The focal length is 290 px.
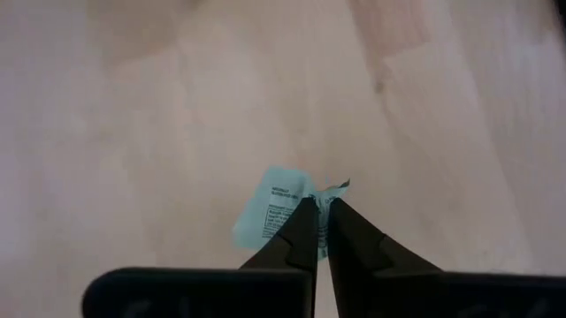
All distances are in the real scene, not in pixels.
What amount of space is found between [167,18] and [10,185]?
128 mm

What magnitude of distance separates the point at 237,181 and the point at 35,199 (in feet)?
0.376

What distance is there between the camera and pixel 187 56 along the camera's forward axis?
0.152 metres

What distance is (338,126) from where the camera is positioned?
14.5 cm

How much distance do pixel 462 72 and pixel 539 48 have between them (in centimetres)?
3.8

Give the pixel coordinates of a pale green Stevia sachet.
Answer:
(271, 209)

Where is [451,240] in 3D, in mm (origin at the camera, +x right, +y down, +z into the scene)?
(82, 39, 140)

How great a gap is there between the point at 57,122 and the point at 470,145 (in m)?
0.219

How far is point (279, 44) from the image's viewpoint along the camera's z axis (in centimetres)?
14.8

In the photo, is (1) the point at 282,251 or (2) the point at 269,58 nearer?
(1) the point at 282,251

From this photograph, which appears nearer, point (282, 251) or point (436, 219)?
point (282, 251)

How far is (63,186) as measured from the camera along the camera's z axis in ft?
0.512

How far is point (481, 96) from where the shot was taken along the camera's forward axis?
140mm

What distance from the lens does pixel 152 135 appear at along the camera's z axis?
0.500ft

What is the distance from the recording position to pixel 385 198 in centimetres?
14.3

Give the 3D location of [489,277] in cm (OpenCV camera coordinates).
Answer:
(2.5, 1.4, 3.4)

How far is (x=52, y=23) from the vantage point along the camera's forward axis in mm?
158

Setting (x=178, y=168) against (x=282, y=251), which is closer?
(x=282, y=251)
